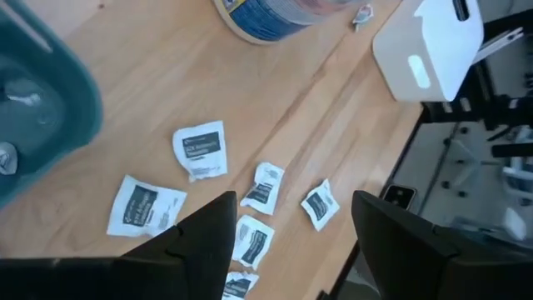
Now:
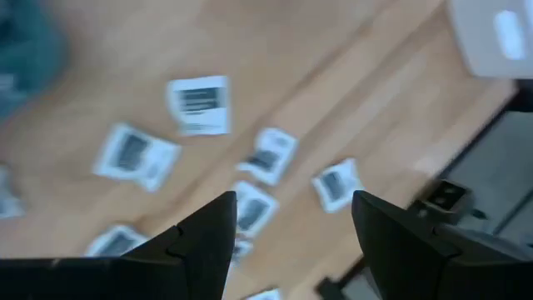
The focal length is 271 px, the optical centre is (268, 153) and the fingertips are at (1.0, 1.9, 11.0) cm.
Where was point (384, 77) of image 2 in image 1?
[339, 108]
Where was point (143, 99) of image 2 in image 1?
[149, 151]
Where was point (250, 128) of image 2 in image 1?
[246, 166]
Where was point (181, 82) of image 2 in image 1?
[185, 131]
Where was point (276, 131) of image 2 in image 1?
[267, 164]
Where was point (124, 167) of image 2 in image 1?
[135, 222]
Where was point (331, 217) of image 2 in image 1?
[318, 235]
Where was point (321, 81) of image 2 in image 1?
[294, 117]
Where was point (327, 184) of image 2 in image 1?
[312, 205]
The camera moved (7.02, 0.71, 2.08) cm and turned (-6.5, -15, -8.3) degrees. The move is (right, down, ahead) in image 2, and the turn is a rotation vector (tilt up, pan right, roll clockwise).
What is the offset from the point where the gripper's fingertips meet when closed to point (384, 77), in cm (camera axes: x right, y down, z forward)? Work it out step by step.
Same point in image 1: (339, 108)
Lens distortion: small
Corrected for the turn = (339, 108) rotated by (6.5, 15, 8.3) degrees = (435, 86)
Disparity in x = 435 − 384 = 51 px
Pixels from centre = 435 − 268 = 167 px
Depth = (focal length × move right − pixels from centre × move ahead) / disparity = (271 × 7.02 − 167 × 2.08) / 51 = (1902.42 − 347.36) / 51 = 1555.06 / 51 = 30.5 cm
Right of the camera = (x − centre x) × depth / focal length = (384 − 268) × 30.5 / 271 = 13.1 cm
Down from the camera = (y − centre y) × depth / focal length = (77 − 153) × 30.5 / 271 = -8.6 cm
From the fingertips = (right, down, depth) − fingertips = (13.1, -8.6, 30.5) − (1.0, 1.9, 11.0) = (12.1, -10.5, 19.5) cm
Is that point where the fingertips would close? no
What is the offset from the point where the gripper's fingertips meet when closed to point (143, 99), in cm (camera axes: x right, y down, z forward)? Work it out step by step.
Same point in image 1: (149, 151)
Lens distortion: small
Corrected for the turn = (149, 151) rotated by (6.5, 15, 8.3) degrees = (229, 110)
Disparity in x = 229 − 143 = 86 px
Pixels from centre = 229 − 268 = -39 px
Depth = (focal length × move right − pixels from centre × move ahead) / disparity = (271 × 7.02 − (-39) × 2.08) / 86 = (1902.42 − (-81.12)) / 86 = 1983.54 / 86 = 23.1 cm
Right of the camera = (x − centre x) × depth / focal length = (143 − 268) × 23.1 / 271 = -10.7 cm
Down from the camera = (y − centre y) × depth / focal length = (99 − 153) × 23.1 / 271 = -4.6 cm
From the fingertips = (right, down, depth) − fingertips = (-10.7, -4.6, 23.1) − (1.0, 1.9, 11.0) = (-11.7, -6.5, 12.1) cm
Is that point where the fingertips would close? no
